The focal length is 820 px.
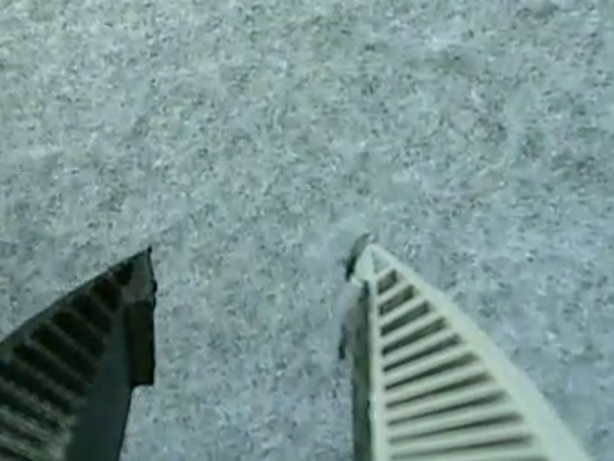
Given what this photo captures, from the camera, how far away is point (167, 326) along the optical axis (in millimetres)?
196

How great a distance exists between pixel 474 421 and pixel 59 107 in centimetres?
13.7

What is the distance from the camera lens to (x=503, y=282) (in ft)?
0.640

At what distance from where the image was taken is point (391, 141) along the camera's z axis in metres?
0.196

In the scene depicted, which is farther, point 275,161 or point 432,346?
point 275,161

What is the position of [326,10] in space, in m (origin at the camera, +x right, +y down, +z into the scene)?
(0.005, -0.053, 0.196)

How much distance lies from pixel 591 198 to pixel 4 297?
0.454 feet

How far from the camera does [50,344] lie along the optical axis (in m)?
0.110

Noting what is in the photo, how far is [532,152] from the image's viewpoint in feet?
0.641

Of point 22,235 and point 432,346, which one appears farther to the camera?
point 22,235

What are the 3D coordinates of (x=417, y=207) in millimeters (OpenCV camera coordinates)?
(25, -5, 195)

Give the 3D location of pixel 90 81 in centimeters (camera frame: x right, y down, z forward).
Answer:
(-5.3, -3.6, 19.7)

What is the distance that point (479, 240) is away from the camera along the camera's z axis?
19.5 cm

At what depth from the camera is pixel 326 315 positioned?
0.195 m

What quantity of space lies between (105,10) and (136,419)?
9.9 centimetres

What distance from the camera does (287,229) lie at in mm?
196

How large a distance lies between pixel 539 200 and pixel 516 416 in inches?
4.17

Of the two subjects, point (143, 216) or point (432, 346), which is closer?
point (432, 346)

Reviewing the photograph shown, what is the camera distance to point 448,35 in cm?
19.6

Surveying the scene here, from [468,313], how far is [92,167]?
0.309ft

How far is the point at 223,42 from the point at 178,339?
0.235 feet
